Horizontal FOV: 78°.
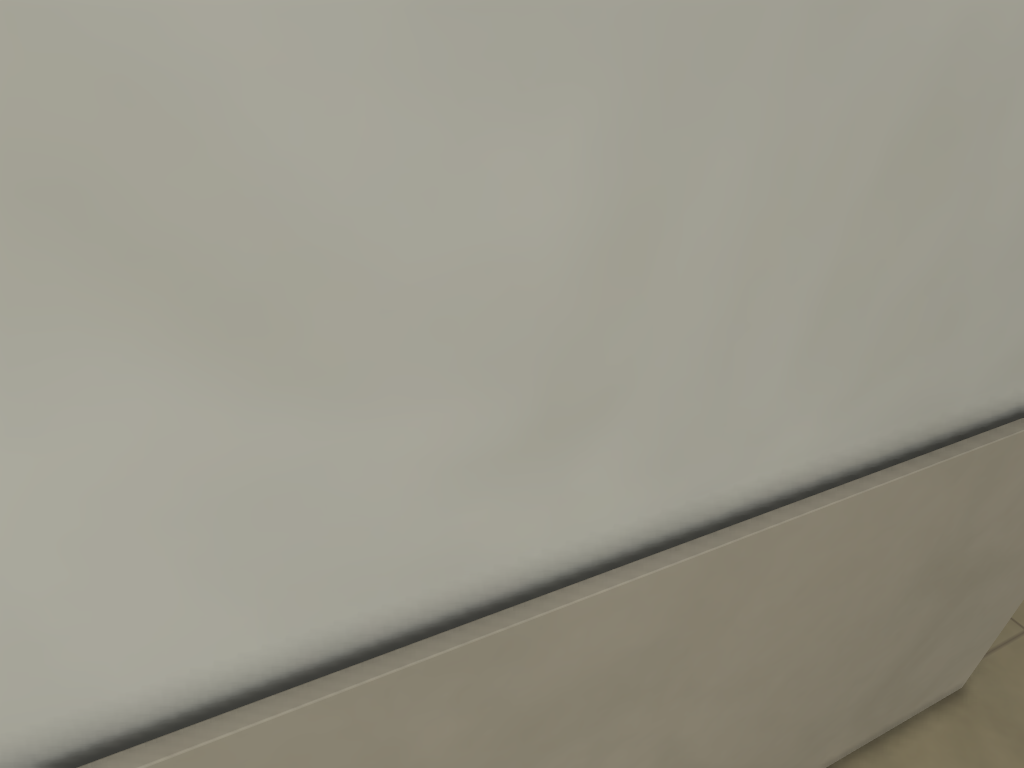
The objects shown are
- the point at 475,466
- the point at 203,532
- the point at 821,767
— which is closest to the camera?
the point at 203,532

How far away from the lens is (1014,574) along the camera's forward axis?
1.159 metres

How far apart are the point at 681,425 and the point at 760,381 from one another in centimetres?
9.0

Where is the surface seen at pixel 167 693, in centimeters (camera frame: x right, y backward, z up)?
(-25.9, -47.8, -23.3)

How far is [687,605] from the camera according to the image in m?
0.684

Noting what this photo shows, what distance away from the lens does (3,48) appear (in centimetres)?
26.1

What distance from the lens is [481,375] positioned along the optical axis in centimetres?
45.2

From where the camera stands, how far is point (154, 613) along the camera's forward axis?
0.436m

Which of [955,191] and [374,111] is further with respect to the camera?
[955,191]

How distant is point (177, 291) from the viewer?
0.337 metres

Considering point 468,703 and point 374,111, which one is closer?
point 374,111

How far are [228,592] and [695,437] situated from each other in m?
0.413

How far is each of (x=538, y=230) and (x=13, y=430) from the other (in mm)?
317

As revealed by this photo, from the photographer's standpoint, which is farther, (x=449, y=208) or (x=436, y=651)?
(x=436, y=651)

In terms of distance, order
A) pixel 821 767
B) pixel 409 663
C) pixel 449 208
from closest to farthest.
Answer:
pixel 449 208, pixel 409 663, pixel 821 767

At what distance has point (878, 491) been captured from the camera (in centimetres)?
74.1

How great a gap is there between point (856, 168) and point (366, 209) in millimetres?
393

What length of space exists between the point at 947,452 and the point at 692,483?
0.396 metres

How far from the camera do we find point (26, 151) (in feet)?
0.922

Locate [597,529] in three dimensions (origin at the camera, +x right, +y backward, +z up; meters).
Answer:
(0.081, -0.604, -0.138)

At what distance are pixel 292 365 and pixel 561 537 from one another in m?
0.309

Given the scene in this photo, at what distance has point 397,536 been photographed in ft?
1.631

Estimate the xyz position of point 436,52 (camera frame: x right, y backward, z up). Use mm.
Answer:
(-39, -332, 173)
